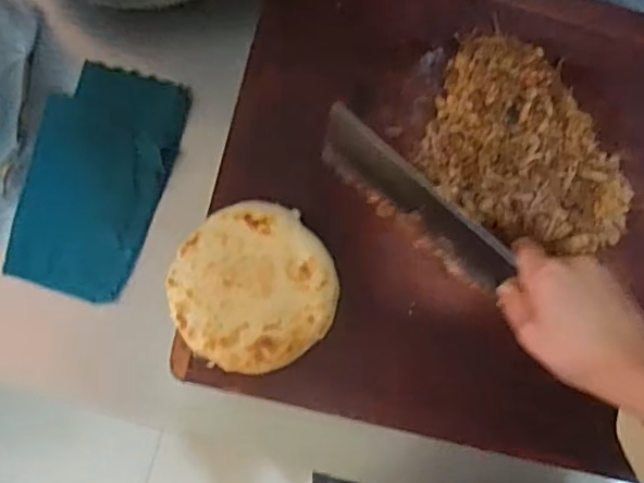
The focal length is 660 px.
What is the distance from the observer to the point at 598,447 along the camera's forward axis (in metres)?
0.484

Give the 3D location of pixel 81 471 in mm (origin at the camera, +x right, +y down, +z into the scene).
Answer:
(-451, 452, 1367)

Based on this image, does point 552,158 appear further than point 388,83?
No

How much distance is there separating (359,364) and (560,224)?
0.198m

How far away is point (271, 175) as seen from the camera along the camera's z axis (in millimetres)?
558

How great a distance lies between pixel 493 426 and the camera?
0.513 m

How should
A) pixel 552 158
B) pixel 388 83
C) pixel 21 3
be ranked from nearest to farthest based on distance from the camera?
pixel 552 158, pixel 388 83, pixel 21 3

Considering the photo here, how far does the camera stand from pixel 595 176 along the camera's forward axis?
485mm

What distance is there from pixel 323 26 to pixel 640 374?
366 mm

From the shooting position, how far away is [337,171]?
0.511 metres

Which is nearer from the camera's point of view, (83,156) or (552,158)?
(552,158)

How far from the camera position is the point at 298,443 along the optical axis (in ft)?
3.985

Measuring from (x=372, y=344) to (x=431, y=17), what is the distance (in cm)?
26.7

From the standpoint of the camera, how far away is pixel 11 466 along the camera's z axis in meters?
1.373

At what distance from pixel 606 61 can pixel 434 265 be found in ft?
0.733

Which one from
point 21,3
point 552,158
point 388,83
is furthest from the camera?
point 21,3

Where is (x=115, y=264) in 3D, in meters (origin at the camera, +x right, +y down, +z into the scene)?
(-0.158, 0.022, 0.579)

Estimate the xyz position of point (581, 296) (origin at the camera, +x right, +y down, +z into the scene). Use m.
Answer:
(0.158, 0.033, 0.377)

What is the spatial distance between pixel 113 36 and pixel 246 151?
0.185m

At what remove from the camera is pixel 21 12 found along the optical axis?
1.949ft

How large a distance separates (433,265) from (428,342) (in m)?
0.063

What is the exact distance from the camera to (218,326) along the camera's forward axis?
520mm

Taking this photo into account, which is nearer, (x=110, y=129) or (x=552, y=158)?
(x=552, y=158)
